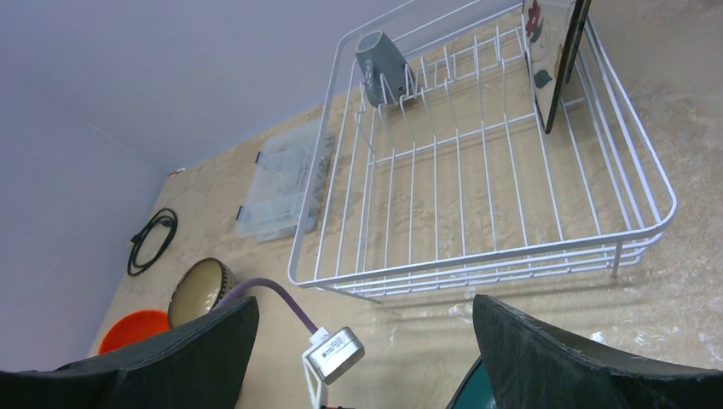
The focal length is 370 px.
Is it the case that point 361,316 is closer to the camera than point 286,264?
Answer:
Yes.
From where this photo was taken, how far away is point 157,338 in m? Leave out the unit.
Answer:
0.091
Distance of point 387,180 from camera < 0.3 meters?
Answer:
No.
